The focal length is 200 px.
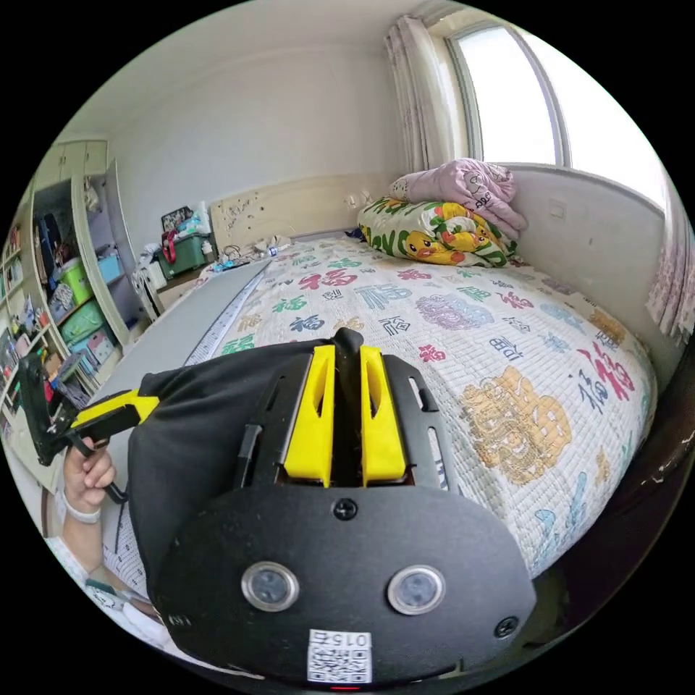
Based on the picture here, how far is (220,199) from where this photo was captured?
158.6 cm

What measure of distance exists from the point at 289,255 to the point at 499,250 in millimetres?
1368

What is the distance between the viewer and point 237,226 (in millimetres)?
1778

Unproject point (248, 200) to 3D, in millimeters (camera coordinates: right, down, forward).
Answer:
(-1070, -1621, 1671)

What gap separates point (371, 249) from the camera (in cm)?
123.2

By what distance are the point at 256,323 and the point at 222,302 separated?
0.381 metres

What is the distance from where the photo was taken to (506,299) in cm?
55.4

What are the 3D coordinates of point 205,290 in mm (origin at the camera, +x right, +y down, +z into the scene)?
(-896, -385, 1059)

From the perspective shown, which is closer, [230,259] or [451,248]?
[451,248]

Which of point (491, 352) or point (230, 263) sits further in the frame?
point (230, 263)

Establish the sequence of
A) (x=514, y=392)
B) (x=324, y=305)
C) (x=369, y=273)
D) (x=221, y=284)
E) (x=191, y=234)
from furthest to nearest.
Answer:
(x=191, y=234)
(x=221, y=284)
(x=369, y=273)
(x=324, y=305)
(x=514, y=392)

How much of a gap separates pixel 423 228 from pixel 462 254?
25.2cm

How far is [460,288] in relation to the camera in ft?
2.076

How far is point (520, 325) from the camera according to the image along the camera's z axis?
17.01 inches

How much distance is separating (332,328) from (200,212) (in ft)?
7.791

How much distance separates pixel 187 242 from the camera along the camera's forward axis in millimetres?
1525

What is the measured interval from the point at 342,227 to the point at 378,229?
105.5 cm

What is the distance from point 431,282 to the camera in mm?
687

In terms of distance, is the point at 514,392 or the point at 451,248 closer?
the point at 514,392

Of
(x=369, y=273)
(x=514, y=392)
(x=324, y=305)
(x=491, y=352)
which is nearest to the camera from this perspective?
(x=514, y=392)

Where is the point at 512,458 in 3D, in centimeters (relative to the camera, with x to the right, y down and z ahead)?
(21.8, 14.1, 19.8)

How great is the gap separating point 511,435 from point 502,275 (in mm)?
846

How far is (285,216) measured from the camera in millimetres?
1840
